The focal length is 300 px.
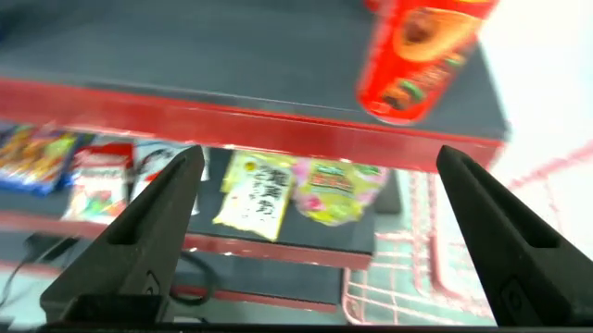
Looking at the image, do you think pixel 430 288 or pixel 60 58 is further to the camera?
pixel 430 288

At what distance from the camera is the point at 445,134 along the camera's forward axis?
0.25m

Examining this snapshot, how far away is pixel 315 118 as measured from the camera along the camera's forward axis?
25.5 centimetres

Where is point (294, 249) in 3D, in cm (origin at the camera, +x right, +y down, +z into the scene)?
(0.3, 16.6, 61.8)

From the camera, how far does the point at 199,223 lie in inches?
24.64

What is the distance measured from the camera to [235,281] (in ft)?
3.09

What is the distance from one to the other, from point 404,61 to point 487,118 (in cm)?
11.3

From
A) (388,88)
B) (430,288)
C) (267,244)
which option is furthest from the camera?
(267,244)

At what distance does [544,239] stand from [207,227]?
602 mm

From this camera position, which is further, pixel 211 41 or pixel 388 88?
pixel 211 41

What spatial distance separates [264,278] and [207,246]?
372 millimetres

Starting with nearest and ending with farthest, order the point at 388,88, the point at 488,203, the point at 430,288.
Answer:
the point at 488,203, the point at 388,88, the point at 430,288

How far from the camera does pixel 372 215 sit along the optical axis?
646 mm

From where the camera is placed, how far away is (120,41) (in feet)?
0.94

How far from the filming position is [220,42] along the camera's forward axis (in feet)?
0.96

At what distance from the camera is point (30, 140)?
659 mm

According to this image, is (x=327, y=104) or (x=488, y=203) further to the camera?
(x=327, y=104)

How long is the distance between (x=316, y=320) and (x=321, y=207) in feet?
1.81

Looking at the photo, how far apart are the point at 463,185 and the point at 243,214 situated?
543mm

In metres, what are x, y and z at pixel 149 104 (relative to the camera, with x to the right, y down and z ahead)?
(-0.120, -0.053, 0.255)

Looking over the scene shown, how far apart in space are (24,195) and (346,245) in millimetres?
669

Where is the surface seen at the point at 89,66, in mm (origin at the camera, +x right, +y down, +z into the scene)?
(-179, -90, 267)

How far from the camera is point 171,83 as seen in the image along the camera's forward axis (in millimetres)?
260
